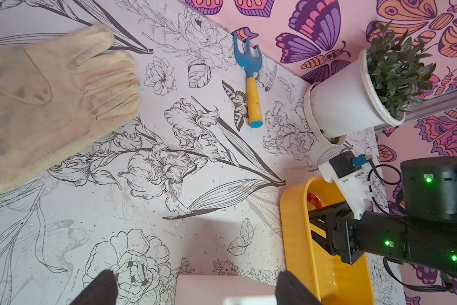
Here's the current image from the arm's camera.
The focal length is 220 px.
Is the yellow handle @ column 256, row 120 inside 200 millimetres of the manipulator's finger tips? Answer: no
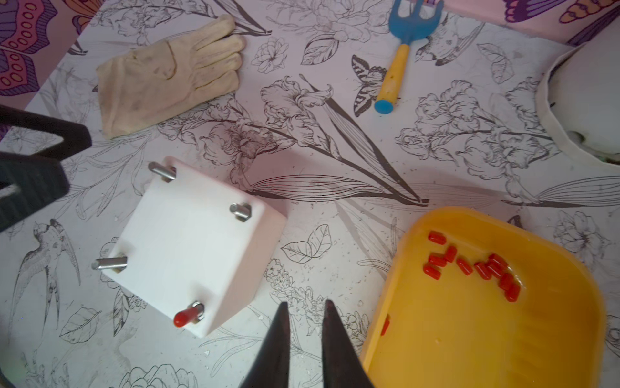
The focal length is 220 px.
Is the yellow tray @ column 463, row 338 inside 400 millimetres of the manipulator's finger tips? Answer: yes
